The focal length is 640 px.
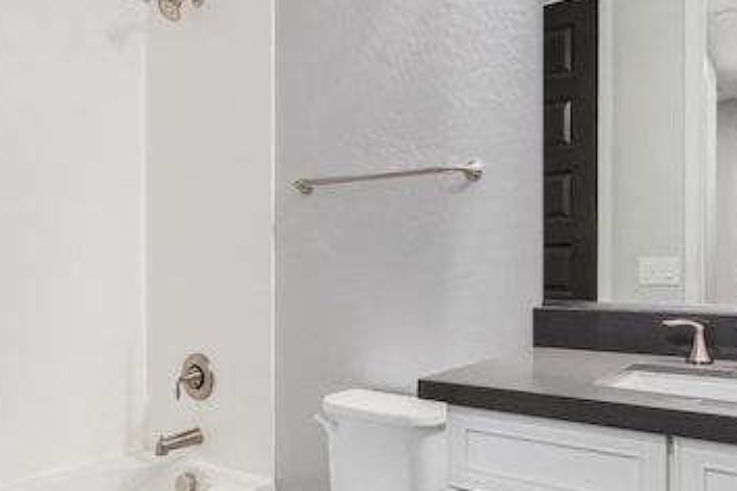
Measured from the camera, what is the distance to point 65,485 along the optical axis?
215cm

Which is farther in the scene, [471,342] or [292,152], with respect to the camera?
[292,152]

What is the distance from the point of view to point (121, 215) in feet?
8.16

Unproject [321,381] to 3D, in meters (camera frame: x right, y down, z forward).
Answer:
(-0.15, 0.44, 2.01)

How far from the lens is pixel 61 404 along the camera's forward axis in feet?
7.42

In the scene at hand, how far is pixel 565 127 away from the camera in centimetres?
156

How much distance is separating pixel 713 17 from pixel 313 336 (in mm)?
1378

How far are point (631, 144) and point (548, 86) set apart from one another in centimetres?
25

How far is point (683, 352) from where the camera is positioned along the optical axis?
133 cm

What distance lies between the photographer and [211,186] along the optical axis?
7.67 ft

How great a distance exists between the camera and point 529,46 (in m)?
1.61

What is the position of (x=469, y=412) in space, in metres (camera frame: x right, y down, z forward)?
(0.17, 0.28, 1.03)

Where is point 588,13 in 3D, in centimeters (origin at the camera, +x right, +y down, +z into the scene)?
(53, -55, 154)

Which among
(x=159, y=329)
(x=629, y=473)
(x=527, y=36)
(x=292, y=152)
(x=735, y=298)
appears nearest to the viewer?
(x=629, y=473)

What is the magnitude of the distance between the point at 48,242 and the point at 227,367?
76 cm

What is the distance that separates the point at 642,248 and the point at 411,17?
91cm

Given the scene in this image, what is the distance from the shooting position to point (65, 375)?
228cm

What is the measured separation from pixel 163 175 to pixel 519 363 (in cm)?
172

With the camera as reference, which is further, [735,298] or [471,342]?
[471,342]

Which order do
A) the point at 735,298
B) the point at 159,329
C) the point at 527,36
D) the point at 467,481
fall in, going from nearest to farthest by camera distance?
the point at 467,481
the point at 735,298
the point at 527,36
the point at 159,329

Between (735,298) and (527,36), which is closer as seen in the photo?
(735,298)

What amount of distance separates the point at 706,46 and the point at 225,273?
1.62 metres

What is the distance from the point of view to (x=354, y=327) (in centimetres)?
194
